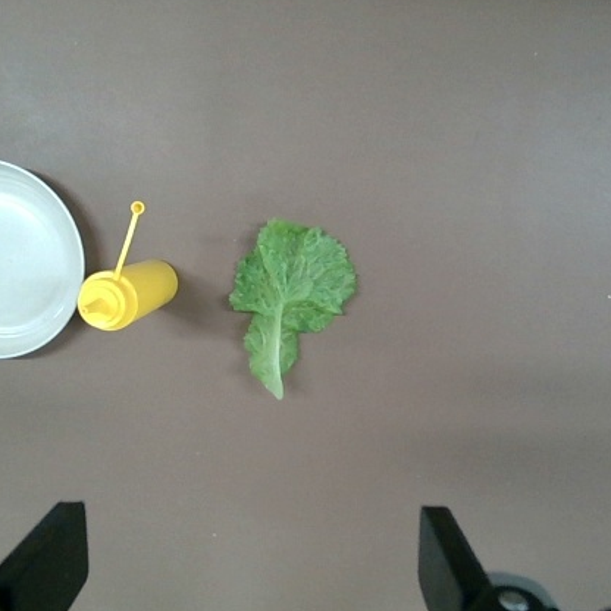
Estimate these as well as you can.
How far and in which direction is the leaf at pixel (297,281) from the gripper's fingertips? Give it as x, y, z in mm using camera axes x right, y up, z backward.
(12, 90, -396)
In mm, what are the coordinates of the yellow squeeze bottle in a camera-aligned frame (x right, y up, z backward) whose origin is the gripper's fingertip point?
(-123, 72, -272)
